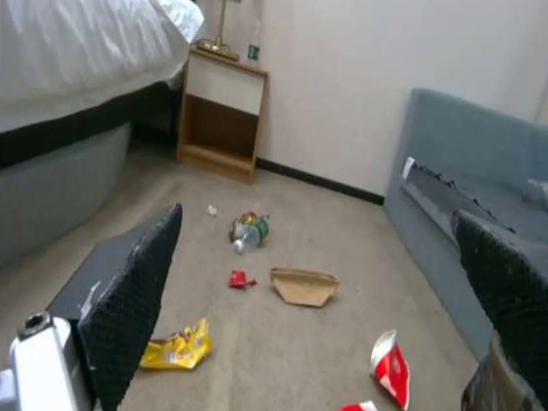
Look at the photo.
Seen from the camera, the surface at <188, 260> lies at a depth of 917 millimeters.
The camera is separated from the surface at <381, 381> by 689 millimeters.
Between the surface at <387, 182> and the surface at <223, 406>, the nearer to the camera turns out to be the surface at <223, 406>.
Depth comparison of the surface at <166, 16> and the surface at <464, 323>: the farther is the surface at <166, 16>.
distance from the surface at <464, 323> to the surface at <387, 182> is roughly 1020 millimeters
Along the camera's viewing axis, the surface at <432, 116> is 1672 millimeters out.
